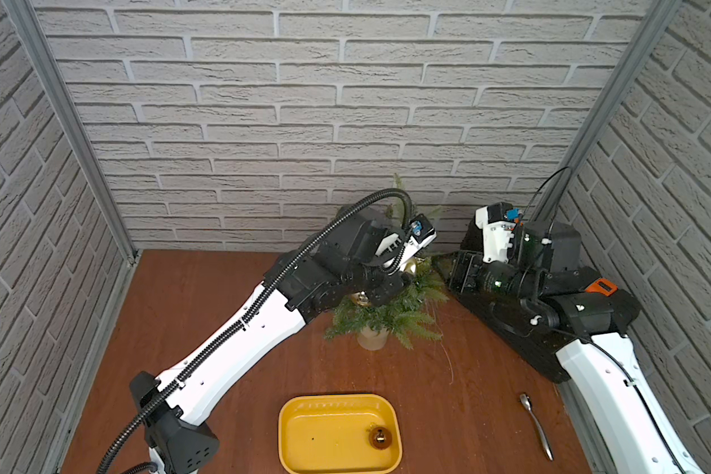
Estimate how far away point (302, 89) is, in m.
0.90
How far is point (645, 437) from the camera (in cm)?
41.6
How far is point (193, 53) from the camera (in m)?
0.84
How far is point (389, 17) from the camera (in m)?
0.79
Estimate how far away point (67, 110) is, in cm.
90.3
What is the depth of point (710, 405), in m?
0.68
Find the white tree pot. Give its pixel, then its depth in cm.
(369, 341), 100.3 cm
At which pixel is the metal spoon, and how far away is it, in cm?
(526, 399), 92.2 cm
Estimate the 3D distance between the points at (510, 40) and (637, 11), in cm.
22.5
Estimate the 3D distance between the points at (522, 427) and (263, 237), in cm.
83.4
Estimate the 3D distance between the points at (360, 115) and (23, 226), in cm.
75.0
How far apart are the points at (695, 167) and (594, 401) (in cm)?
53.7
